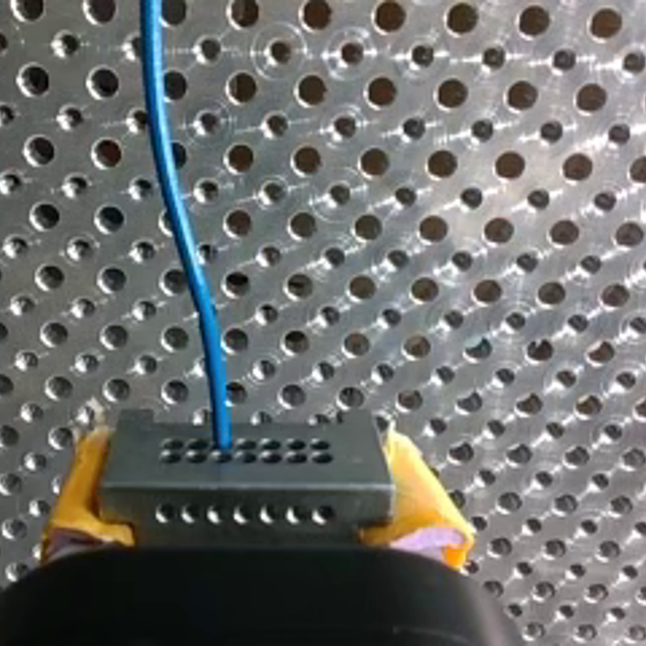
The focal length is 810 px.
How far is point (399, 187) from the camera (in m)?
0.246
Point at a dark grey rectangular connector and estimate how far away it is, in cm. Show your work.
Location: (297, 488)
Edge pixels: (103, 479), (391, 479)
Apparent size = 391 - 103 = 288 px
Actual size ≈ 4.1 cm
Depth = focal length * actual size / apparent size = 810 * 4.1 / 288 = 11.5 cm
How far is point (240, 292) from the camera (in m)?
0.265
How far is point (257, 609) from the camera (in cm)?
7.6
